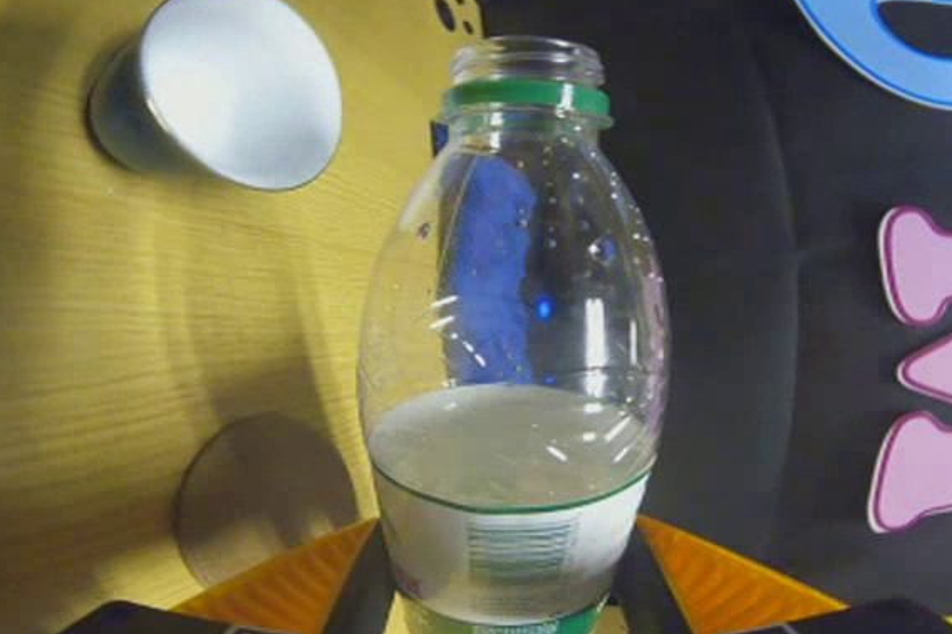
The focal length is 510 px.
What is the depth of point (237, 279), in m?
0.162
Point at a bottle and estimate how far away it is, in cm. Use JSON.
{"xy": [513, 319], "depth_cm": 8.9}
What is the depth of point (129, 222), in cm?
11.3
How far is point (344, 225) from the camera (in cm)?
23.4
